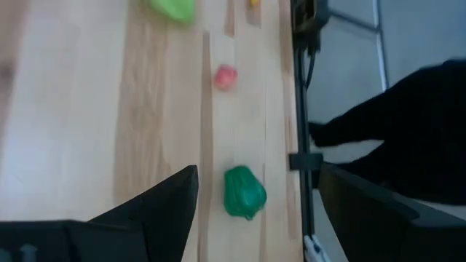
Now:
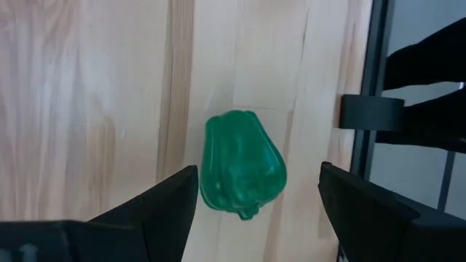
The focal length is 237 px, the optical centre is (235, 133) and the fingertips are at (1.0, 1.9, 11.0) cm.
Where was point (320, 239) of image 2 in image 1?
[290, 238]
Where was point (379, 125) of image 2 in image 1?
[311, 167]
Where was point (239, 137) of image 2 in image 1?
[242, 177]
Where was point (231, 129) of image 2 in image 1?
[239, 174]
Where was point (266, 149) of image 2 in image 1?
[255, 182]
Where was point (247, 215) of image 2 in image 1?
[250, 217]
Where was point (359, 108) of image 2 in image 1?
[299, 159]
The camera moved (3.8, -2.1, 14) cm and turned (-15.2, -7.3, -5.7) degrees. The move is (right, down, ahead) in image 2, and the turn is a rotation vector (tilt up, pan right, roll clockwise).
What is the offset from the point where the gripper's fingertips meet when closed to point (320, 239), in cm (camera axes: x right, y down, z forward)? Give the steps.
Match in image 1: (290, 238)
Lens distortion: small
Without the rotation = (290, 238) rotated by (15.2, 7.3, 5.7) degrees = (310, 178)
Disparity in y = 178 - 239 = -61 px
Pixels from centre = 178 - 133 = 45 px
Depth = (focal length × move down - pixels from centre × move ahead) / disparity = (237 × (-2.1) - 45 × 14) / (-61) = (-497.7 - 630) / (-61) = -1127.7 / (-61) = 18.5 cm
Right of the camera = (x - centre x) × depth / focal length = (320 - 235) × 18.5 / 237 = 6.6 cm
Down from the camera = (y - centre y) × depth / focal length = (239 - 133) × 18.5 / 237 = 8.3 cm
Offset = (right, down, depth) - fingertips = (6.6, 8.3, 18.5) - (1.0, 1.9, 11.0) = (5.6, 6.4, 7.5) cm
Between the fingers? no
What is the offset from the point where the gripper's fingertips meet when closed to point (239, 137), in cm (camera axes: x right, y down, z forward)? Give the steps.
Match in image 1: (242, 177)
Lens distortion: small
Without the rotation = (242, 177) rotated by (15.2, 7.3, 5.7) degrees = (271, 116)
Disparity in x = 271 - 239 = 32 px
Pixels from centre = 271 - 235 = 36 px
Depth = (focal length × move right - pixels from centre × move ahead) / disparity = (237 × 3.8 - 36 × 14) / 32 = (900.6 - 504) / 32 = 396.6 / 32 = 12.4 cm
Right of the camera = (x - centre x) × depth / focal length = (239 - 235) × 12.4 / 237 = 0.2 cm
Down from the camera = (y - centre y) × depth / focal length = (137 - 133) × 12.4 / 237 = 0.2 cm
Offset = (right, down, depth) - fingertips = (0.2, 0.2, 12.4) - (1.0, 1.9, 11.0) = (-0.8, -1.7, 1.4) cm
Between the fingers? no
